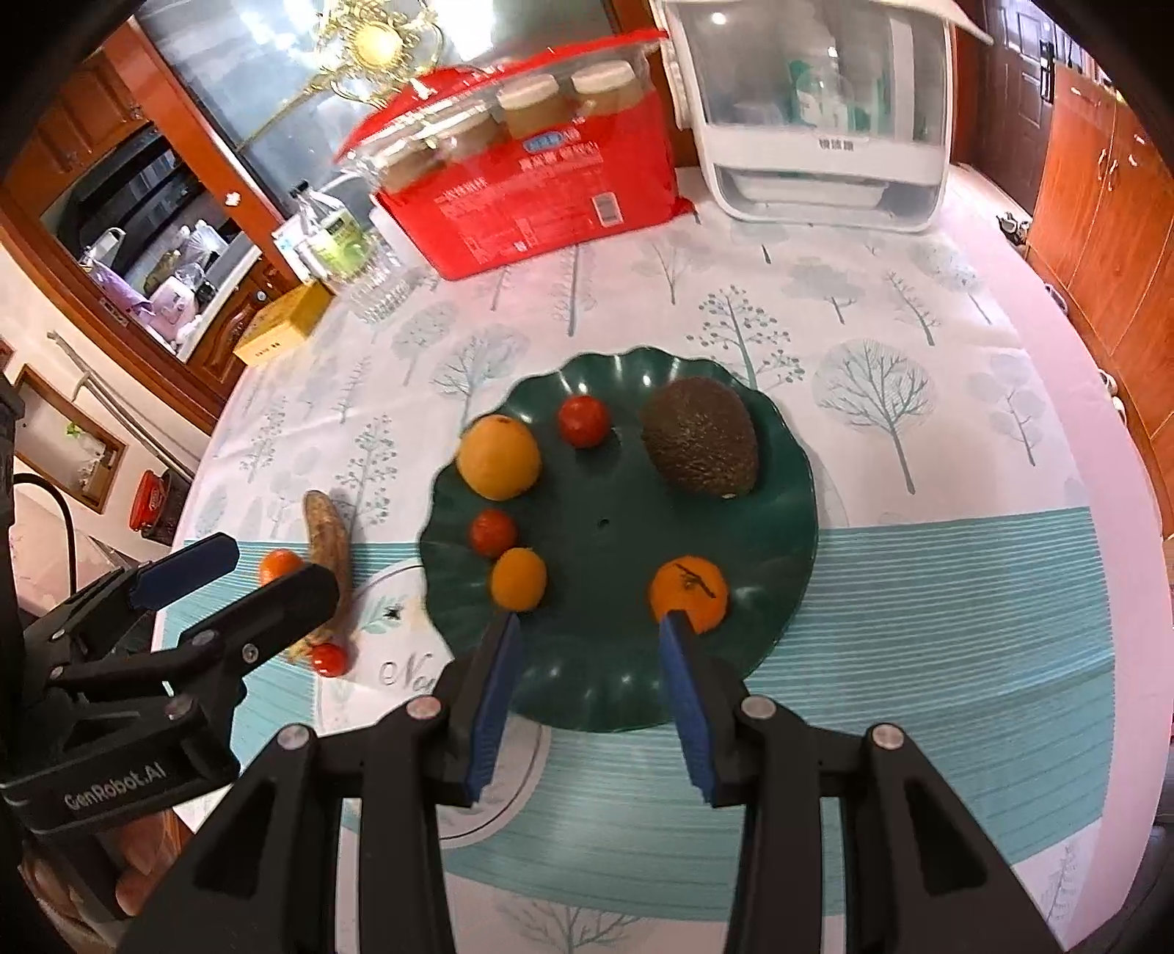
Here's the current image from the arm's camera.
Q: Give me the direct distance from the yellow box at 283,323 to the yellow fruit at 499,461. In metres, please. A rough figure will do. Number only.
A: 0.53
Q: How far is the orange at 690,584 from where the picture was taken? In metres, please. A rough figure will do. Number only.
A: 0.21
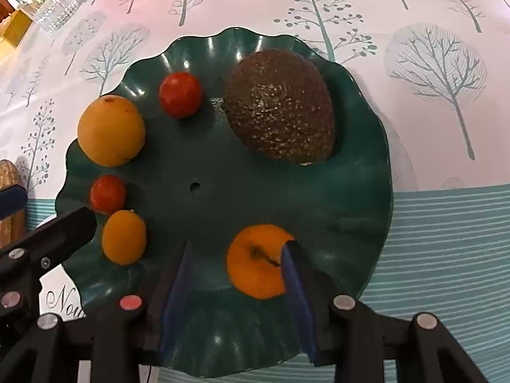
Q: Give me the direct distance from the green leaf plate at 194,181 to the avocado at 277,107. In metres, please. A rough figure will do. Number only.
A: 0.08
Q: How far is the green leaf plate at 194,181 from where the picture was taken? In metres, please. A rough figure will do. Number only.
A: 0.19
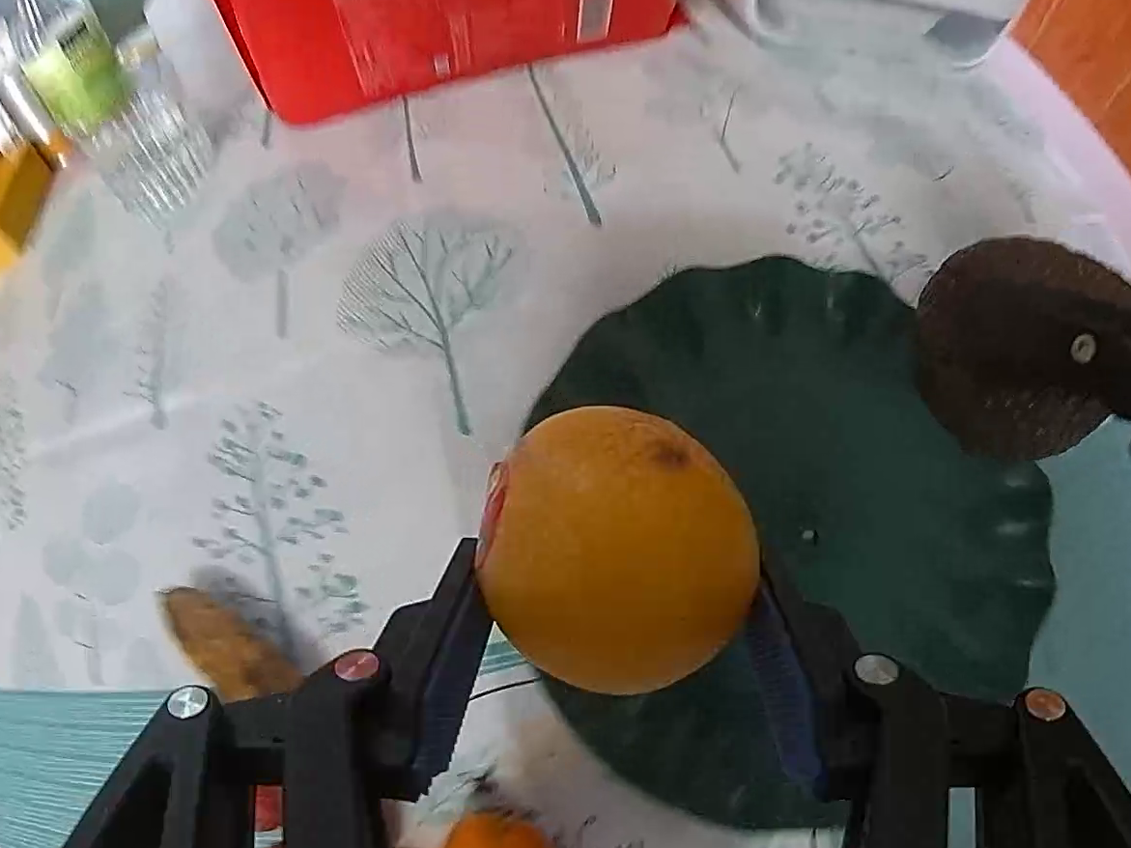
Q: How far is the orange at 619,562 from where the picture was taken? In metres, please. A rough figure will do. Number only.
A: 0.09
